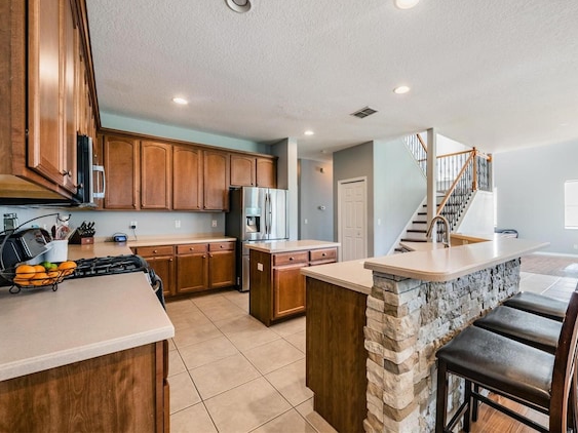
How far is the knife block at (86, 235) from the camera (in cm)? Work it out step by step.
Edges: (70, 237), (93, 237)
True span ≈ 30.4 cm
Apparent span = 93 − 70 = 23 px
Focal length ≈ 270 px
Depth = focal length × true span / apparent span = 270 × 30.4 / 23 = 356.9 cm
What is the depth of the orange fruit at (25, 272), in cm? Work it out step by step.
Edges: (15, 271), (35, 271)
True span ≈ 9.1 cm
Apparent span = 35 − 15 = 20 px
Depth = focal length × true span / apparent span = 270 × 9.1 / 20 = 122.8 cm
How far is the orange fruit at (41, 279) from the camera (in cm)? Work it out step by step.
Edges: (30, 281), (52, 279)
True span ≈ 10.0 cm
Apparent span = √((52 − 30)² + (281 − 279)²) = 22 px
Depth = focal length × true span / apparent span = 270 × 10.0 / 22 = 122.7 cm
